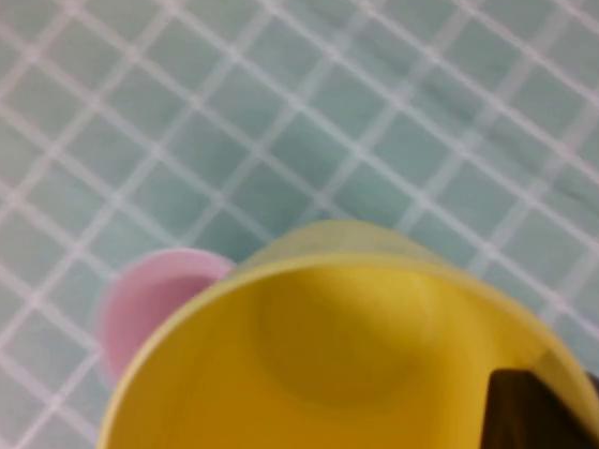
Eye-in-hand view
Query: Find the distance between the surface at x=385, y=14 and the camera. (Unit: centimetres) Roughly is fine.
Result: 43 cm
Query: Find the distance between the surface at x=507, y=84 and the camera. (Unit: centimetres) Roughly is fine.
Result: 42 cm
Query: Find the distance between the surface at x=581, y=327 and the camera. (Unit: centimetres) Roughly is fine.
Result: 40 cm
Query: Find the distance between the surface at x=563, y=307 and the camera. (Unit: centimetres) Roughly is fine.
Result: 40 cm
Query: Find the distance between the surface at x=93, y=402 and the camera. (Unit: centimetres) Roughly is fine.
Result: 39 cm
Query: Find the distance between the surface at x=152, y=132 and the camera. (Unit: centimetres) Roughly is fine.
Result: 41 cm
